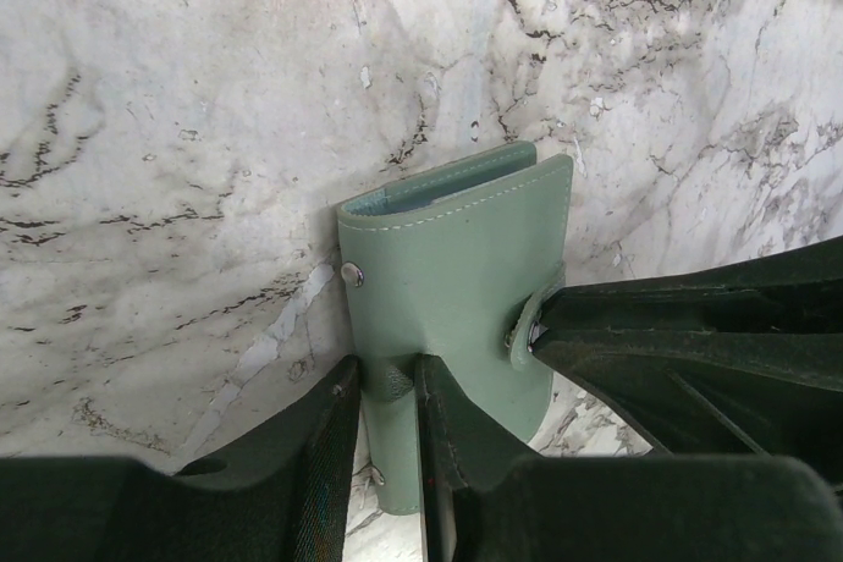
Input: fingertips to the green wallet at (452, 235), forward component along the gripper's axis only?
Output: 0.016 metres
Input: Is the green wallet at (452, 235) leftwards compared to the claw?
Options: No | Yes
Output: No
